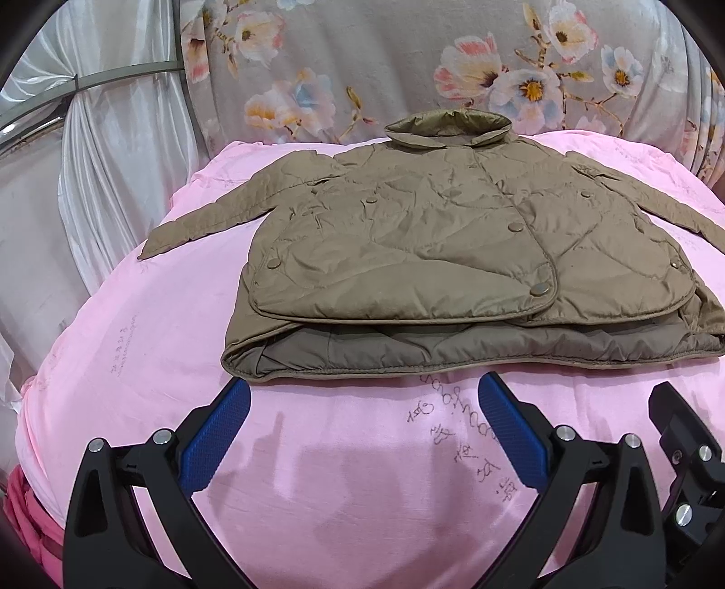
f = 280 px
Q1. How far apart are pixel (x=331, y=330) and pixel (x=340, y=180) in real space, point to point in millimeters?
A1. I'd say 314 mm.

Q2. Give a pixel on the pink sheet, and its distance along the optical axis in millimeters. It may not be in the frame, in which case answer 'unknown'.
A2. (x=354, y=453), 140 mm

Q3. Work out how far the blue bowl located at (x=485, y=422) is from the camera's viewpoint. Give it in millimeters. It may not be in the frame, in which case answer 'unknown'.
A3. unknown

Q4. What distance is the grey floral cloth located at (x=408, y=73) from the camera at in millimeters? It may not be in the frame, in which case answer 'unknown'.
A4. It's roughly 513 mm from the lens.

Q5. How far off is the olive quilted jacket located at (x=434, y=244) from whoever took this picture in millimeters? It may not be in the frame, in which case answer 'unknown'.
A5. 225 mm.

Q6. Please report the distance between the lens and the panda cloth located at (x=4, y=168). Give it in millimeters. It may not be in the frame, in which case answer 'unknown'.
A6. unknown

